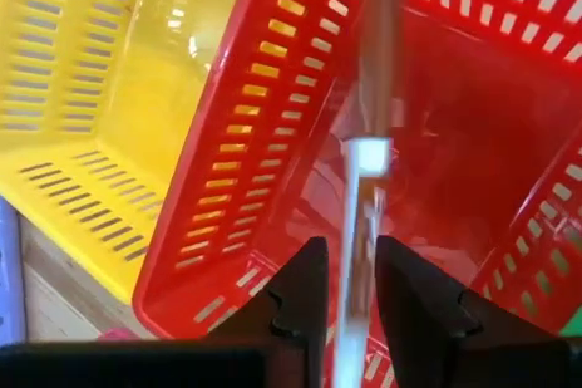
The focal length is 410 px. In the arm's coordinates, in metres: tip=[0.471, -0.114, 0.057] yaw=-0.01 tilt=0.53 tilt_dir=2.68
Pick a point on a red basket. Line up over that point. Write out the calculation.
Red basket: at (560, 182)
Going straight down, the gripper lands at: (408, 213)
Gap right in the image ≈ 0.049 m
Gap up in the image ≈ 0.015 m
Image right, in the arm's axes = (cos(yaw), sin(yaw)) = (cos(-0.01), sin(-0.01)) = (1.000, -0.010)
Image up, in the arm's axes = (-sin(yaw), cos(yaw)) = (0.010, 1.000)
Move = gap right * image right + gap up * image up = 0.049 * (1.000, -0.010) + 0.015 * (0.010, 1.000) = (0.049, 0.015) m
Goal = tip + move = (0.471, -0.114) + (0.049, 0.015) = (0.520, -0.099) m
Length of the move = sqrt(0.049^2 + 0.015^2) = 0.051 m
Lined up before the move (within 0.02 m)? 0.051 >= 0.02, so no
